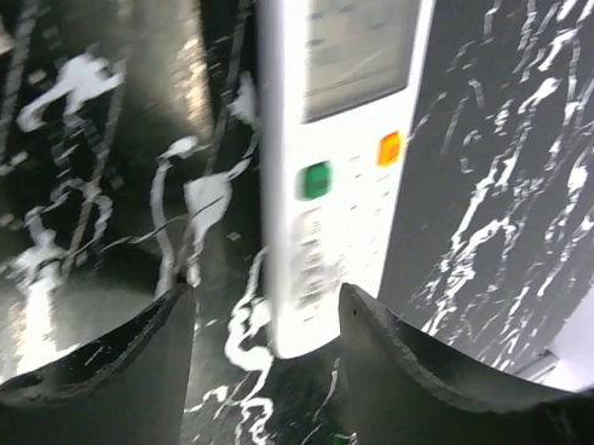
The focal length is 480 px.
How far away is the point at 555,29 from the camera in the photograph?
190mm

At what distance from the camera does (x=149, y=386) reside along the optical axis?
0.319ft

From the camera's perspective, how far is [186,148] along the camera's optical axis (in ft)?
0.40

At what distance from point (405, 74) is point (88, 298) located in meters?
0.11

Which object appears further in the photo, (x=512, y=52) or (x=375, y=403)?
(x=512, y=52)

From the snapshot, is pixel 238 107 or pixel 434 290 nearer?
pixel 238 107

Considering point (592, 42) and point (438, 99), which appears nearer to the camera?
point (438, 99)

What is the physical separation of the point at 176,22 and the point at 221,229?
0.203 feet

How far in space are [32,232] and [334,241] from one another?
0.09 m

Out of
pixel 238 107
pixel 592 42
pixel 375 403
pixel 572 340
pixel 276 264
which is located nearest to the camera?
pixel 375 403

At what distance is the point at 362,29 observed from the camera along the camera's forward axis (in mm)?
126

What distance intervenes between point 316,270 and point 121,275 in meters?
0.07

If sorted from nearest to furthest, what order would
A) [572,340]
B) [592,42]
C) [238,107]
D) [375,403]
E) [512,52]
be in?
[375,403], [238,107], [512,52], [592,42], [572,340]

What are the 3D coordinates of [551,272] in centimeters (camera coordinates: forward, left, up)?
(36.7, -19.2, -3.8)

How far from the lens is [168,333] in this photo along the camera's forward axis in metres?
0.12

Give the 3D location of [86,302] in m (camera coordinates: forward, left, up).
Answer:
(0.129, 0.059, -0.023)

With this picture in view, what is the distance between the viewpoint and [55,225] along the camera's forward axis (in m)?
0.11

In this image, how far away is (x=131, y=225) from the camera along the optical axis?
0.409 feet

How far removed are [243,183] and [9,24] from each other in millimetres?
71

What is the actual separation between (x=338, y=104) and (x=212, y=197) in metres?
0.04

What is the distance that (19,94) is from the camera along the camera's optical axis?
9.2 centimetres

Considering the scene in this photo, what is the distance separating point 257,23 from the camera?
0.12m

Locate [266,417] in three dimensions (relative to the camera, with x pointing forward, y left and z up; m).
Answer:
(0.231, 0.015, -0.097)
